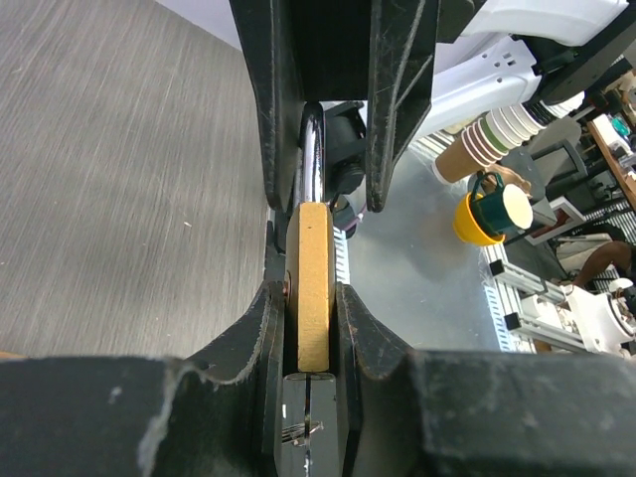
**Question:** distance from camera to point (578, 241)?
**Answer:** 307.1 centimeters

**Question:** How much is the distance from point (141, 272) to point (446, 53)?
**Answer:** 64.5 centimeters

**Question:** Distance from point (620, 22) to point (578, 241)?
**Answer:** 327.0 centimeters

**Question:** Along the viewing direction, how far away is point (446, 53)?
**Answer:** 70.8 centimeters

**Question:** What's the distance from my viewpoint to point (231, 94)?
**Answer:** 56.7 centimeters

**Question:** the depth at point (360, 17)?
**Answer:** 16.6 centimeters

